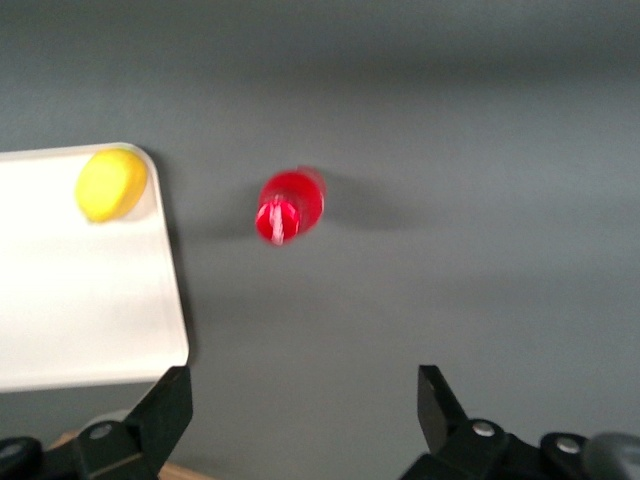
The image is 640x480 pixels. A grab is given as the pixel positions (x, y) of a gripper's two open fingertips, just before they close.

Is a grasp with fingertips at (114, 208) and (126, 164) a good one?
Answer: No

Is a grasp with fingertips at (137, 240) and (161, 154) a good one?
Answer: No

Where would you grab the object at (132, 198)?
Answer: [[71, 172], [158, 194]]

